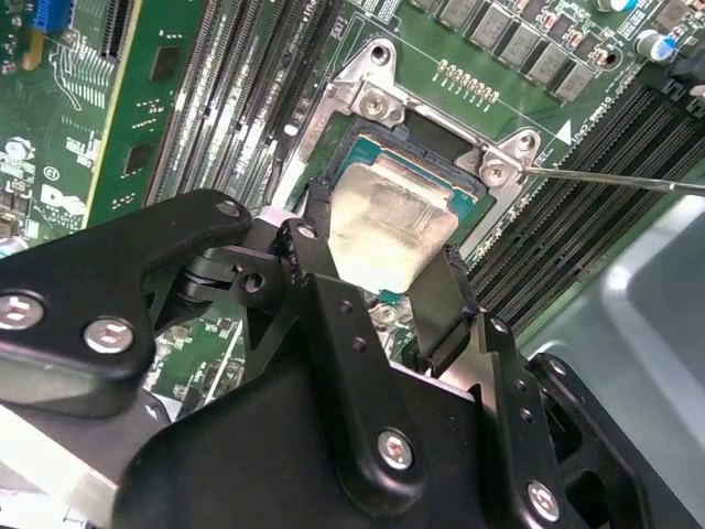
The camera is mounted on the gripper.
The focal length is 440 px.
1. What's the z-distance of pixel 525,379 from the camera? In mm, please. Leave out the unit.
98
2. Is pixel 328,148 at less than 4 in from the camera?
No
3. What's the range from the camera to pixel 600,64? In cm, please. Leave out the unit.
12.9
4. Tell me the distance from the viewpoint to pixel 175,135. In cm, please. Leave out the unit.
14.0
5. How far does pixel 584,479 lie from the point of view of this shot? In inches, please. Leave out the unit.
3.6
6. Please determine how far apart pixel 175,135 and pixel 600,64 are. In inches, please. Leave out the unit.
5.2
